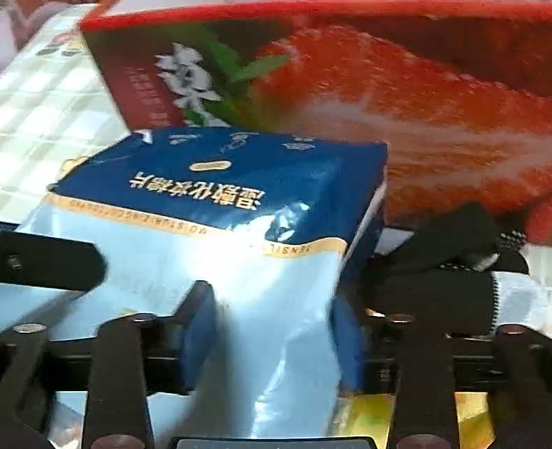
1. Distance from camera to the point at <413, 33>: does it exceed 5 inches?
yes
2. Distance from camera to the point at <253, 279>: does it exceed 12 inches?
no
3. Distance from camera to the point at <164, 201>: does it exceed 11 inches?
no
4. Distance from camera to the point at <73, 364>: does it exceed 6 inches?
no
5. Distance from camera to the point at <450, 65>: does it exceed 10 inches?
no
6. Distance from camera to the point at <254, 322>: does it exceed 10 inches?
no
